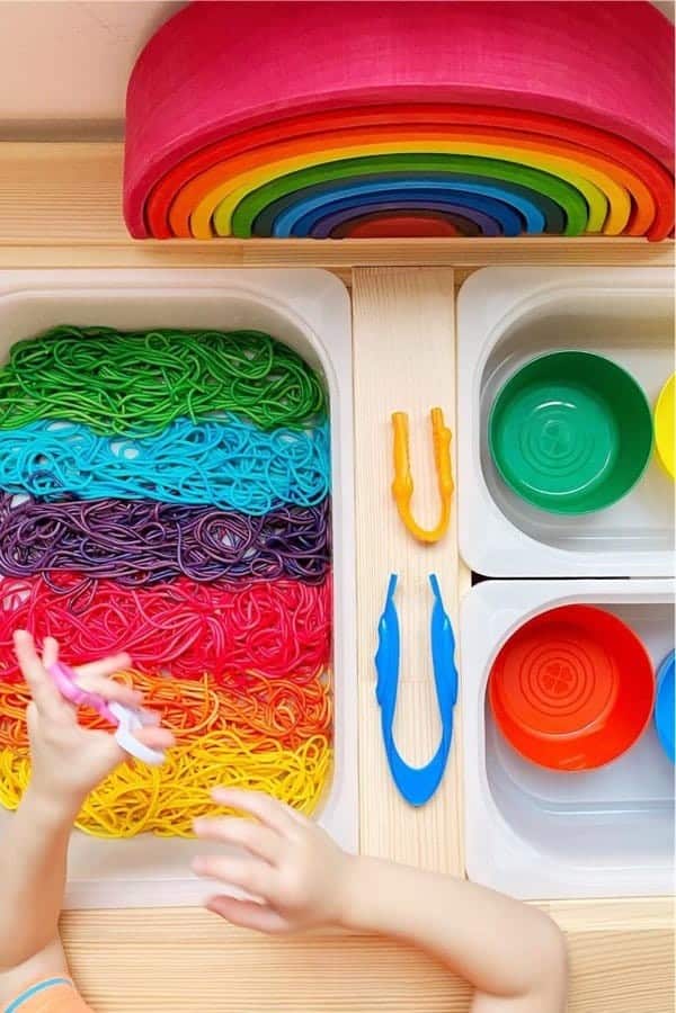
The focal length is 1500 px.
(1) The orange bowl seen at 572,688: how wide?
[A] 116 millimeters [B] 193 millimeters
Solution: A
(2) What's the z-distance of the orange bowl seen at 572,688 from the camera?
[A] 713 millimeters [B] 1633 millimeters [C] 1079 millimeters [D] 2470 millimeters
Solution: C
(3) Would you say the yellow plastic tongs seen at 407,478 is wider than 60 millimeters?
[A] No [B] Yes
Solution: A
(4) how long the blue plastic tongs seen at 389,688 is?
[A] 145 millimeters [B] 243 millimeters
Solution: A
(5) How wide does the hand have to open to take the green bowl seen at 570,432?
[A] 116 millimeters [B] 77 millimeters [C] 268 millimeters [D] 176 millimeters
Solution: A
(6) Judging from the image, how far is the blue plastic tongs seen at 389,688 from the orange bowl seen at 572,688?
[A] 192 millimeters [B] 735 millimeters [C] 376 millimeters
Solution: A
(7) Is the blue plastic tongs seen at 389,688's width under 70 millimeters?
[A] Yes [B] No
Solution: A
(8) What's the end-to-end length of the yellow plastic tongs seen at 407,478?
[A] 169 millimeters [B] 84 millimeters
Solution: B
